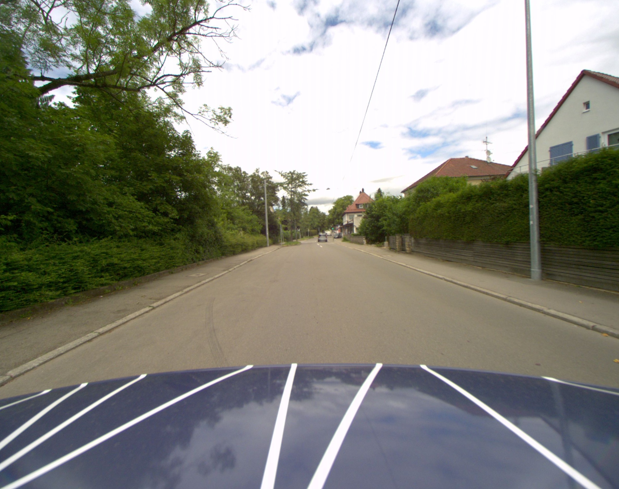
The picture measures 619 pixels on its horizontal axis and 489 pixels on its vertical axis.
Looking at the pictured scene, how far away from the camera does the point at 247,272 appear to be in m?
11.3

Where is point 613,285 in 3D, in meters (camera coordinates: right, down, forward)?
(6.40, 0.86, 5.75)

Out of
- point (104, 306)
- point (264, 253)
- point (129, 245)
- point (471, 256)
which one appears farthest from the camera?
point (264, 253)

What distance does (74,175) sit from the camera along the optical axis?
5.57 metres

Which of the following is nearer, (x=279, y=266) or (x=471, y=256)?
(x=471, y=256)

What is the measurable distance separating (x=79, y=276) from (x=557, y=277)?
1206cm

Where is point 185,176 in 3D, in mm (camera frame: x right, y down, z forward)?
(-5156, -2799, 10000)

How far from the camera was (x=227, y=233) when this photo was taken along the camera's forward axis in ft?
58.0

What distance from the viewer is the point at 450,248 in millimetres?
11695

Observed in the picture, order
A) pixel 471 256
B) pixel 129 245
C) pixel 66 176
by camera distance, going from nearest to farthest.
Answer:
pixel 66 176 → pixel 129 245 → pixel 471 256

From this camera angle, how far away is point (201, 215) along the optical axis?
13.1m

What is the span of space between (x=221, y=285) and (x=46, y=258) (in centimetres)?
446

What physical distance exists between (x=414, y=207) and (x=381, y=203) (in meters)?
11.1

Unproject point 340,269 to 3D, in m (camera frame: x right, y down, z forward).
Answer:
(1.28, 1.08, 10.98)

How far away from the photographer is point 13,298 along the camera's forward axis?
4.68 m

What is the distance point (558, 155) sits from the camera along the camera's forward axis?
16.6 meters

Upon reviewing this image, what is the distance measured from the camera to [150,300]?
21.4ft

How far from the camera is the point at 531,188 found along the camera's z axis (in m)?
7.28

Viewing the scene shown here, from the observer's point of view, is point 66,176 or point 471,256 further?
point 471,256

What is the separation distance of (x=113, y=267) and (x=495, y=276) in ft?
38.0

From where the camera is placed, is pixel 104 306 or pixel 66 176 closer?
pixel 66 176

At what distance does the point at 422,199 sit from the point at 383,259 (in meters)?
4.40

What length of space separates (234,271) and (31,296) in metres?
7.18
